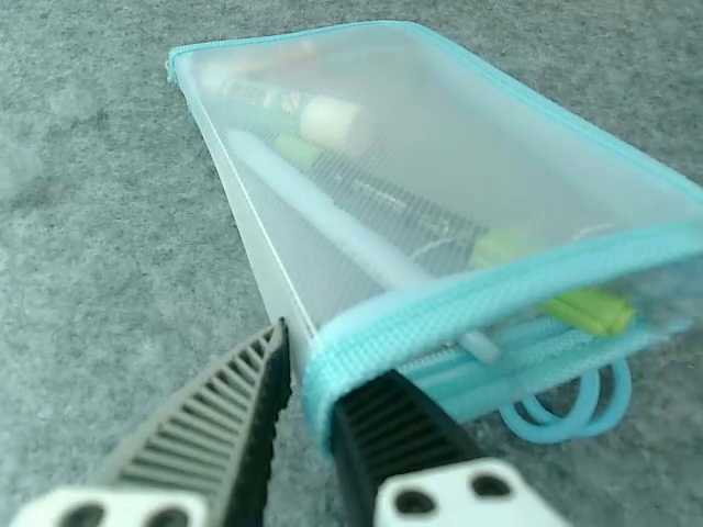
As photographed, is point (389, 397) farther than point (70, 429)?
No

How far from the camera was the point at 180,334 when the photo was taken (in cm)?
19.4

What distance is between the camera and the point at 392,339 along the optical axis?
97 millimetres

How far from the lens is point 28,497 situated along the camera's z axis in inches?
6.57

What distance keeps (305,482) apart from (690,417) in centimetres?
14.5

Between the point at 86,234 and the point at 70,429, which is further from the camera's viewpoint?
the point at 86,234

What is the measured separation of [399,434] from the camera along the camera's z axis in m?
0.086

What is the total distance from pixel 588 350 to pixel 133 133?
0.706 feet

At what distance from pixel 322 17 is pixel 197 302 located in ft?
0.590

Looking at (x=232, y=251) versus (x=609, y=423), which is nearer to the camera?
(x=609, y=423)

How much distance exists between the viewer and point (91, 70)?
255 mm

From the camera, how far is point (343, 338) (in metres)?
0.098

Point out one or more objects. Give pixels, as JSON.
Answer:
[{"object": "green-and-white tube", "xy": [275, 105]}, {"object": "pouch", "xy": [528, 165]}]

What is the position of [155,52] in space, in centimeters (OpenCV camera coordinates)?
(-10.2, -11.3, 26.2)

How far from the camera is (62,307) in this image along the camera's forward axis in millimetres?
198

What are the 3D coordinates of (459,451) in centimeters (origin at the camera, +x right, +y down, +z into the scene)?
(1.8, 3.0, 8.0)

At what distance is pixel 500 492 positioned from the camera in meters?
0.072

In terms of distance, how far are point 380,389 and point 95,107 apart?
221mm
